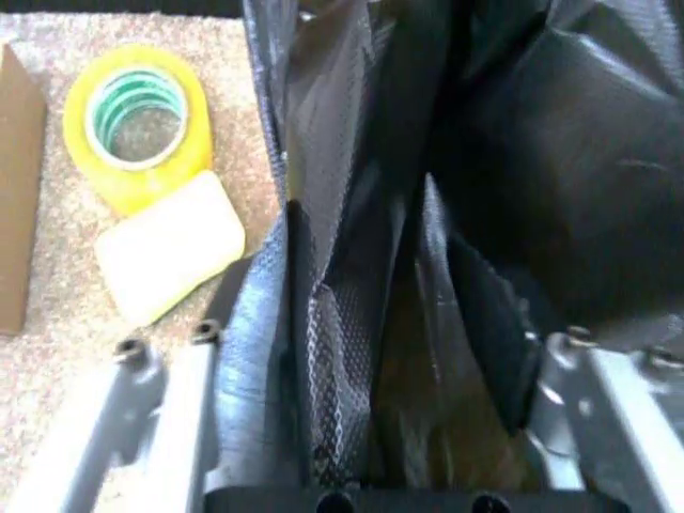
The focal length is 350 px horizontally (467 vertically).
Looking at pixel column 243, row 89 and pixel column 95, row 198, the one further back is pixel column 243, row 89.
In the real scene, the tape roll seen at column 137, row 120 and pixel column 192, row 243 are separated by 4.6 in, point to point.
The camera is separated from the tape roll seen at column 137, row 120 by 13.3 in.
